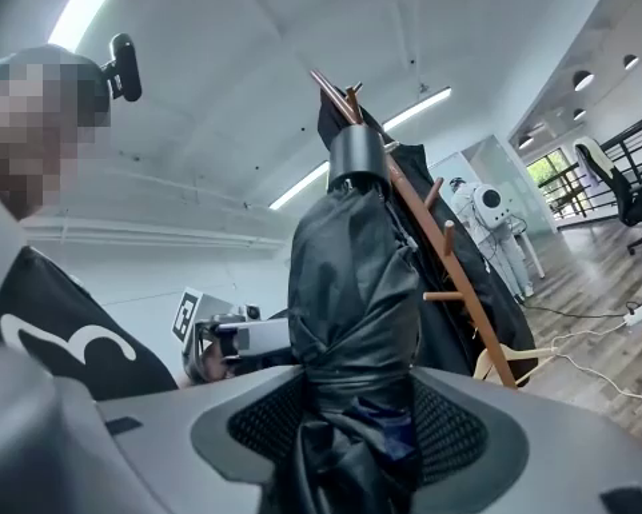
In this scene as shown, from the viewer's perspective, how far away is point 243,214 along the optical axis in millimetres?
4070

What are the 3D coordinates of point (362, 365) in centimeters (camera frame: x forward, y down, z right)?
(8.0, 4.7, 1.7)

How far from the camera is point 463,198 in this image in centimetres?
185.5

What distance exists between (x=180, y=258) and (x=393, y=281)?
3.737 meters

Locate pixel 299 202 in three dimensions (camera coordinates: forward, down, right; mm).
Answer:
(4374, -1179, -475)

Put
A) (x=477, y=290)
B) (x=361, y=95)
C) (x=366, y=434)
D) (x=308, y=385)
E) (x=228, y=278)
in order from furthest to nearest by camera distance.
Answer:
(x=228, y=278) → (x=361, y=95) → (x=477, y=290) → (x=308, y=385) → (x=366, y=434)

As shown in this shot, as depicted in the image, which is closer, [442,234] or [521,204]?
[442,234]

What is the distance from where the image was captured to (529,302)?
1437 mm

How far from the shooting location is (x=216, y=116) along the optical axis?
2425 millimetres

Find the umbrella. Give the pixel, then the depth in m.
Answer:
(351, 285), 0.091 m

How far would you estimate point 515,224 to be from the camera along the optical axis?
169.6cm

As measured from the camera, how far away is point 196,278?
10.207 feet

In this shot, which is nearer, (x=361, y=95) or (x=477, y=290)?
(x=477, y=290)

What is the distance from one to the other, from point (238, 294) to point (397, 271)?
3901mm

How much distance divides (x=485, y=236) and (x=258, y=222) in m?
4.090

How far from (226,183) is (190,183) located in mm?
654

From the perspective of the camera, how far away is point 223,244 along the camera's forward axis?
368.8 centimetres

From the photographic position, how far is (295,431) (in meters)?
0.079
